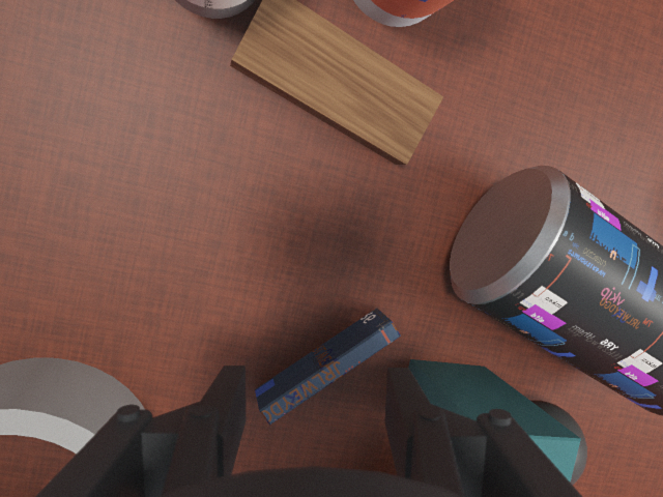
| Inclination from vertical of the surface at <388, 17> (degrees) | 0 |
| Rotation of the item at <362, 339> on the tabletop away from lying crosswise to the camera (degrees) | 31 |
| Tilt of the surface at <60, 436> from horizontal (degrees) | 0 |
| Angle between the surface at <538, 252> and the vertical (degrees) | 45 |
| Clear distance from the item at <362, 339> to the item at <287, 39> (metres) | 0.067 |
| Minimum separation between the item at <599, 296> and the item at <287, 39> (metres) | 0.042 |
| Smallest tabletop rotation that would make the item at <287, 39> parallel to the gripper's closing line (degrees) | 28 |
